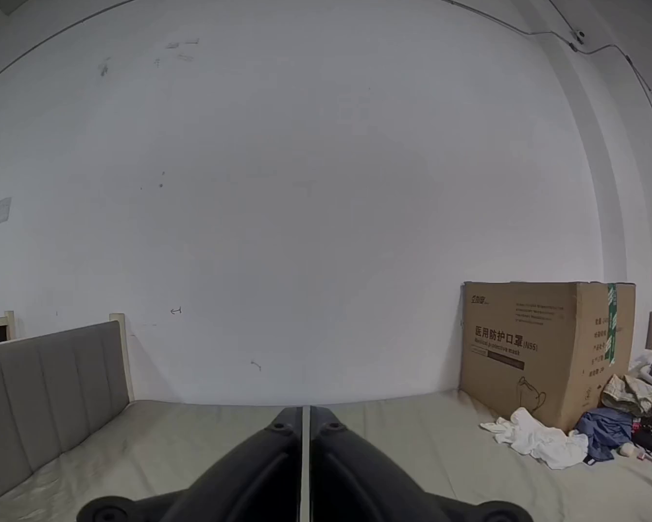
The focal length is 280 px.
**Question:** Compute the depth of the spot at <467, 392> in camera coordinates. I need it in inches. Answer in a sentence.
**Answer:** The estimated depth of the spot at <467, 392> from the camera is 41.7 in.

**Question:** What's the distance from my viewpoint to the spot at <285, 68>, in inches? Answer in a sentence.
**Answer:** From the lens, the spot at <285, 68> is about 46.5 in away.

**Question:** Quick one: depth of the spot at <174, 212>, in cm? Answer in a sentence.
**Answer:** Seen from the camera, the spot at <174, 212> lies at a depth of 105.4 cm.

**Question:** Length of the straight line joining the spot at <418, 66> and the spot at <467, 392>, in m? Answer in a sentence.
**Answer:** The distance of the spot at <418, 66> from the spot at <467, 392> is about 1.698 m.

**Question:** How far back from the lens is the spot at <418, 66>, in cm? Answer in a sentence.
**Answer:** The spot at <418, 66> appears at a camera distance of 127.4 cm.

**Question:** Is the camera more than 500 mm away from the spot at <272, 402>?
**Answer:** Yes.

